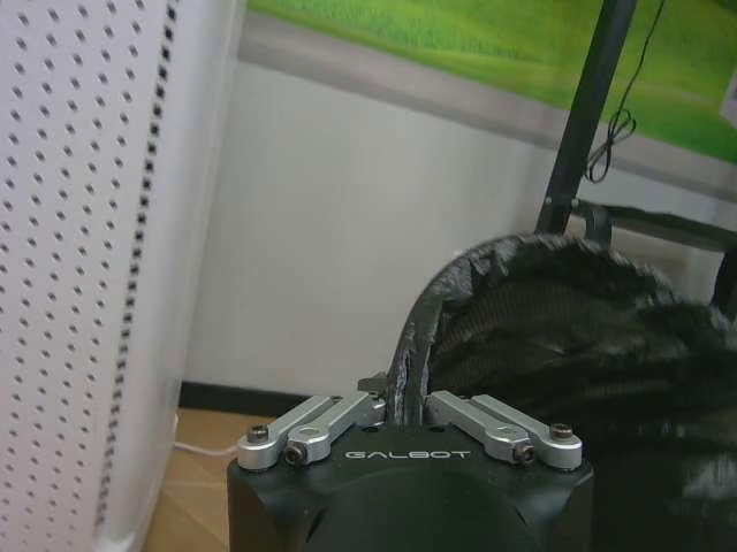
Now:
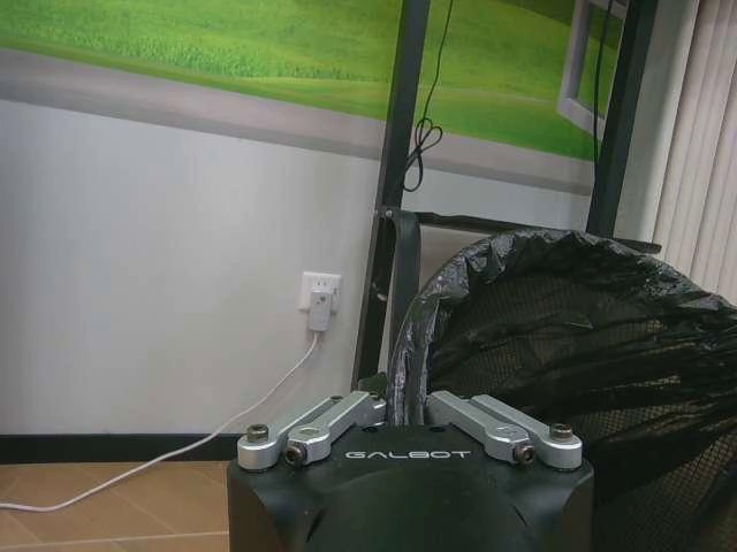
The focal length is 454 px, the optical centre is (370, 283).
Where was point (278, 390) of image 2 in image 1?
hidden
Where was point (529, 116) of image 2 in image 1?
[690, 115]
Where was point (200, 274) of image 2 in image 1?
[358, 243]
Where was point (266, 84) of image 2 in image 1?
[448, 58]
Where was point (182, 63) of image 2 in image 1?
[373, 30]
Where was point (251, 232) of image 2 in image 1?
[411, 207]
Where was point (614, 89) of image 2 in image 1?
out of view
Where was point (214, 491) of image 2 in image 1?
hidden
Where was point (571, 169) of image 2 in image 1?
[720, 174]
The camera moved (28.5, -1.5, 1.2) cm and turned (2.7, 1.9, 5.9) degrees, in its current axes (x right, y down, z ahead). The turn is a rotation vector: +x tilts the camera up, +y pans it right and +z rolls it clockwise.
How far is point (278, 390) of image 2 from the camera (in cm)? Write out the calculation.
In image 1: hidden, so can't triangulate
Depth ≈ 100.6 cm
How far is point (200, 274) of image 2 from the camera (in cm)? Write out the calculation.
In image 1: (358, 243)
Lens distortion: small
With the camera's turn undone = (358, 243) rotated by (-2.7, -1.9, -5.9) degrees = (340, 267)
Shift in x = 340 - 200 = 140 px
Pixels from centre = 340 - 370 = -30 px
Depth = (focal length · move right - pixels from centre · move ahead) / shift = (454 · 28.5 - (-30) · 1.2) / 140 = (12939 - (-36)) / 140 = 12975 / 140 = 92.7 cm
